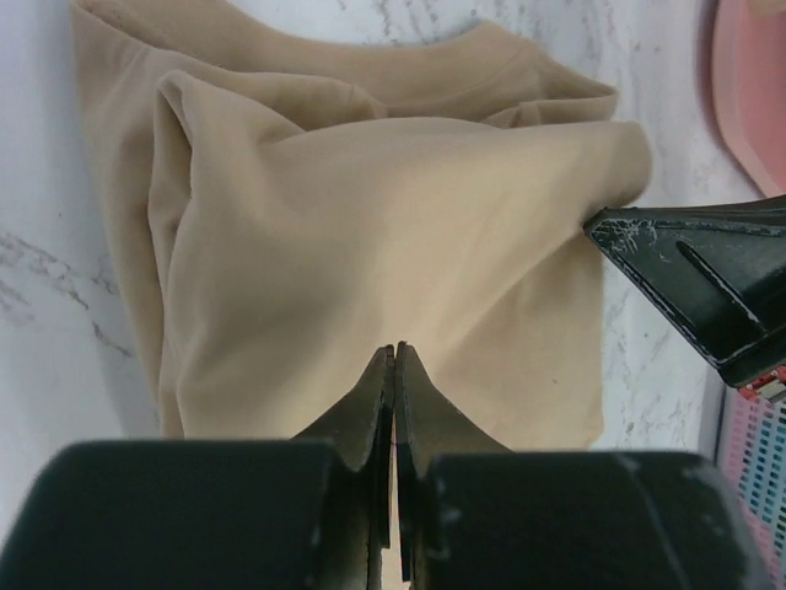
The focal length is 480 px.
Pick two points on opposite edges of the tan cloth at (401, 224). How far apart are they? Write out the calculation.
Actual span: about 18.3 cm
Edges: (104, 215), (578, 230)
Span in the image = sqrt((578 - 104)^2 + (230 - 215)^2) = 474 px
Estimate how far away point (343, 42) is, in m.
0.20
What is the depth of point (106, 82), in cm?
14.9
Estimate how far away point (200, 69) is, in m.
0.15
